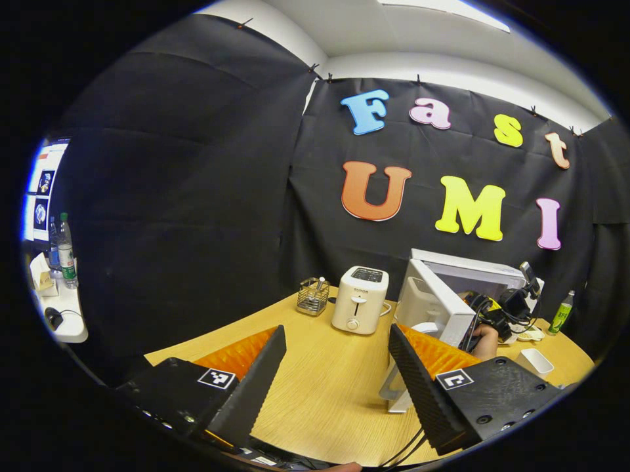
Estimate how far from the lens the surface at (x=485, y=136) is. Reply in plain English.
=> The z-distance from the camera to the surface at (x=485, y=136) is 66.7 centimeters.
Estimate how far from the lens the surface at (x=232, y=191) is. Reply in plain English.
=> The z-distance from the camera to the surface at (x=232, y=191) is 75.2 centimeters.
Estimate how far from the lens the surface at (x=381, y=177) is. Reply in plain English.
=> The z-distance from the camera to the surface at (x=381, y=177) is 87.0 centimeters.
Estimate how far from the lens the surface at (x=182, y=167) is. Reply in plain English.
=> The z-distance from the camera to the surface at (x=182, y=167) is 59.2 centimeters.
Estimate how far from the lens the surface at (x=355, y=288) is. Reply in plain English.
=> The z-distance from the camera to the surface at (x=355, y=288) is 45.8 centimeters.
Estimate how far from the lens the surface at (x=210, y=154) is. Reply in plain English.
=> The z-distance from the camera to the surface at (x=210, y=154) is 65.1 centimeters.
